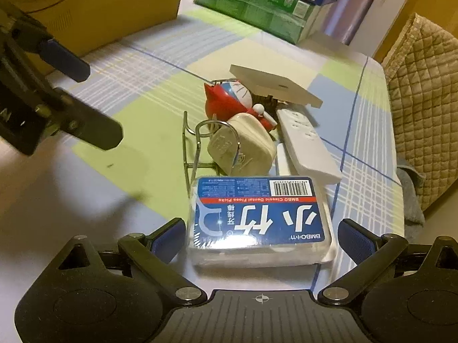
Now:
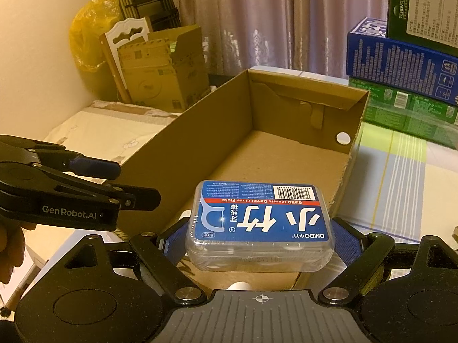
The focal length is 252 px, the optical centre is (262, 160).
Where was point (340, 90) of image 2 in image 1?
out of view
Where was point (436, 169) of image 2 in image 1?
[255, 43]
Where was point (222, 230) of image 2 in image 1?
moved
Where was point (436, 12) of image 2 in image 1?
out of view
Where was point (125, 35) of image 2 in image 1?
out of view
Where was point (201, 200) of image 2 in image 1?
moved
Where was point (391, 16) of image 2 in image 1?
out of view
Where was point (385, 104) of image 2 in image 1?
out of view
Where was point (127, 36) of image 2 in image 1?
out of view
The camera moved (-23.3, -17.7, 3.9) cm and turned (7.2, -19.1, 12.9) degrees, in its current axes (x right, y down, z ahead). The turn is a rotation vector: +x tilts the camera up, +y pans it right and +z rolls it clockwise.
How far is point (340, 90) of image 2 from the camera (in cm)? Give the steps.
Match in image 1: out of view, so can't triangulate
Estimated depth ≈ 35.4 cm
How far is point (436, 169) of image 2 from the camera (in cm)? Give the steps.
Match in image 1: (255, 43)
Lens distortion: too large to triangulate
Estimated depth ≈ 38.1 cm
